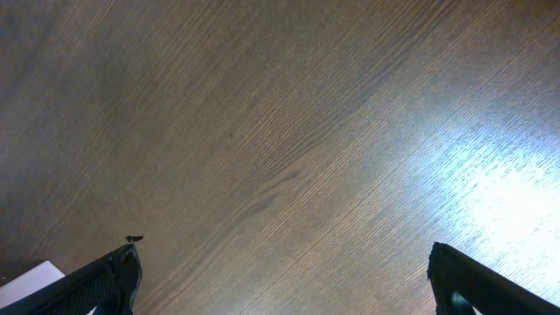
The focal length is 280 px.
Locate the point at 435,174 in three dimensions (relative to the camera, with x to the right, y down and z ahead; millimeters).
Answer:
(174, 20, 312)

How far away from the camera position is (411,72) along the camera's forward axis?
0.298 meters

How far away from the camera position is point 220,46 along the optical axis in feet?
1.013

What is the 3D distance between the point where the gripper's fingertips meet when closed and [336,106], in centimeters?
24.1

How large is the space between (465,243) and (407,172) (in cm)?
10.8

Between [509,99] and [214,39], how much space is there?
1.046 ft

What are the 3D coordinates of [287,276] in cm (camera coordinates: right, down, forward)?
(1.2, 14.6, 34.5)

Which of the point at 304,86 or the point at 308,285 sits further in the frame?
the point at 308,285

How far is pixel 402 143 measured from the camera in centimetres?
31.0

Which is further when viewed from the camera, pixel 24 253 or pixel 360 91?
pixel 24 253

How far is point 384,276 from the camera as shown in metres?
0.335

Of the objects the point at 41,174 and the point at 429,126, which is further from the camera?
the point at 41,174

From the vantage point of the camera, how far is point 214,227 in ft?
1.122

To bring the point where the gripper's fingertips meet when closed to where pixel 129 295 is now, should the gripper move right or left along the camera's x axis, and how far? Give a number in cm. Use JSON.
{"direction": "left", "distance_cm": 4.7}

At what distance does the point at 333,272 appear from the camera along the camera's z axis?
339 mm

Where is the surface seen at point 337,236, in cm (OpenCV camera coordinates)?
(7.0, 9.4, 33.2)

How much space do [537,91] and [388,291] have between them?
271 mm

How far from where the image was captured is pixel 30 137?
34.3 centimetres

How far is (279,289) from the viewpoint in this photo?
348 mm

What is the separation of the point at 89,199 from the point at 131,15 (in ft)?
0.739

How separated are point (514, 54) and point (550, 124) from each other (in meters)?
0.084

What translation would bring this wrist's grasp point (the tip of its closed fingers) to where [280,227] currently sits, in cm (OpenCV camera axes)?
(0.4, 5.0, 24.1)

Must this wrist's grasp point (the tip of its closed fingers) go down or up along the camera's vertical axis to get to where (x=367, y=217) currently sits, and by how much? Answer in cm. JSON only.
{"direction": "down", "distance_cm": 3.5}

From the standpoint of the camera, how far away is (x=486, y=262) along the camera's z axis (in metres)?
0.323

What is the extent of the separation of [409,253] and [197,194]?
0.848 ft
